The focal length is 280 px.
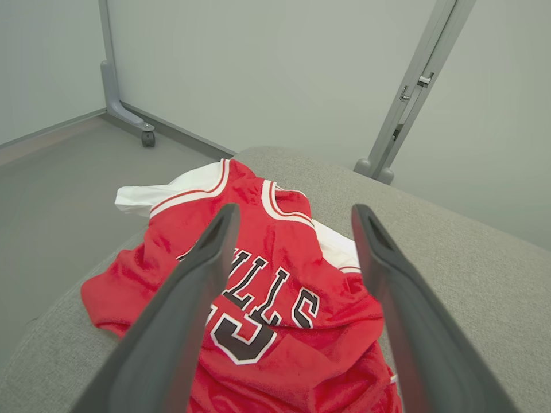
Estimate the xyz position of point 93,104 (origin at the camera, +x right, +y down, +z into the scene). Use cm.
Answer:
(-59.6, -33.5, 91.5)

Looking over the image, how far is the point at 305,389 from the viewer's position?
0.167 meters

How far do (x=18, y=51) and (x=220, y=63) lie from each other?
505 mm

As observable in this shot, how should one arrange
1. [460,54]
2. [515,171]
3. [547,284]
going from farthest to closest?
[515,171] > [460,54] > [547,284]

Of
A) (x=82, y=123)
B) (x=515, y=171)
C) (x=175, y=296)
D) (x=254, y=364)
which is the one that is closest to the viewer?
(x=175, y=296)

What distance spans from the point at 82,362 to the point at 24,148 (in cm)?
97.2

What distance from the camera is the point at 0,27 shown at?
0.624m

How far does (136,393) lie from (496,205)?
83.0 centimetres

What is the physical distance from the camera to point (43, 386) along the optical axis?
0.199 m

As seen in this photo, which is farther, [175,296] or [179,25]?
[179,25]

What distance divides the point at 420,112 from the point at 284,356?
2.066 feet

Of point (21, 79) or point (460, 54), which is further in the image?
point (21, 79)

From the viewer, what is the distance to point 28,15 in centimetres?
65.6

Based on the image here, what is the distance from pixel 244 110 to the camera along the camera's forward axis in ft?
2.586

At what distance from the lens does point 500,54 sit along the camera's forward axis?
0.503m

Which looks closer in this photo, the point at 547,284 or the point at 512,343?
the point at 512,343

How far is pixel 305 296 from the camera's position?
0.757ft

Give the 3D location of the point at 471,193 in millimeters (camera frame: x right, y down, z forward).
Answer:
(487, -32, 670)

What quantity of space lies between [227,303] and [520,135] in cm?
69.8

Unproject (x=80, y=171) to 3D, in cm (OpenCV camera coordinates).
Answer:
(-60.3, -10.8, 87.2)

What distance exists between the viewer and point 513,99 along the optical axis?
532mm

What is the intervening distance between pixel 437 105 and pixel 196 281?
69.4cm

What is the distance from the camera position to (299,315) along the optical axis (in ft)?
0.715
